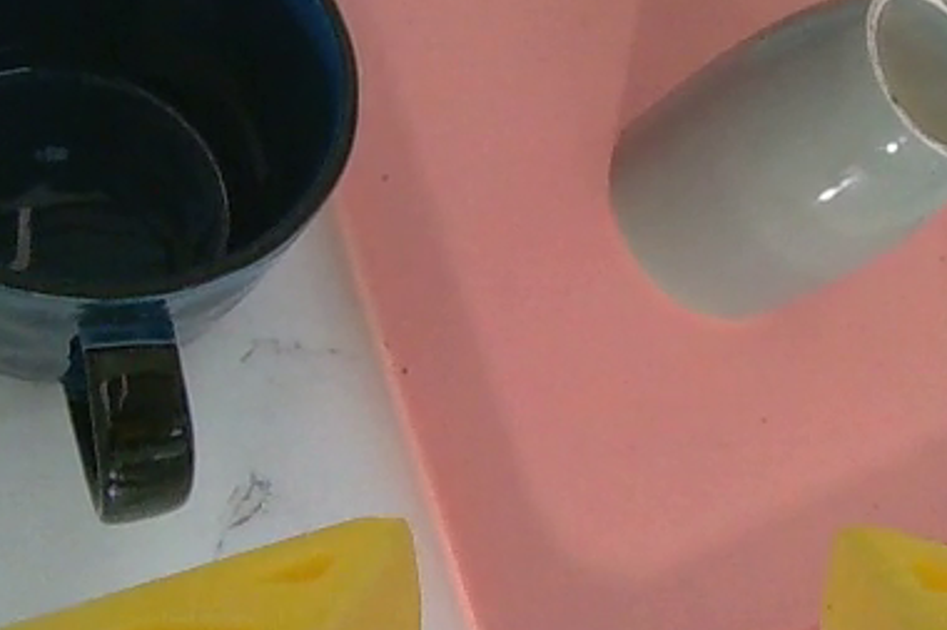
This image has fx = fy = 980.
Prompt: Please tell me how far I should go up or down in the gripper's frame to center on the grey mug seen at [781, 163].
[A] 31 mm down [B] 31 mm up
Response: [A]

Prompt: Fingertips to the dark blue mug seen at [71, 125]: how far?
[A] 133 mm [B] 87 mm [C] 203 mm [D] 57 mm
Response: [C]

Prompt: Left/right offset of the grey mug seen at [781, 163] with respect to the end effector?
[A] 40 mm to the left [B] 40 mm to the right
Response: [B]

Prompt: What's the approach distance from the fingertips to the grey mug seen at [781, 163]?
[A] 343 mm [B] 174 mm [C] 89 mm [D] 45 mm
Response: [B]

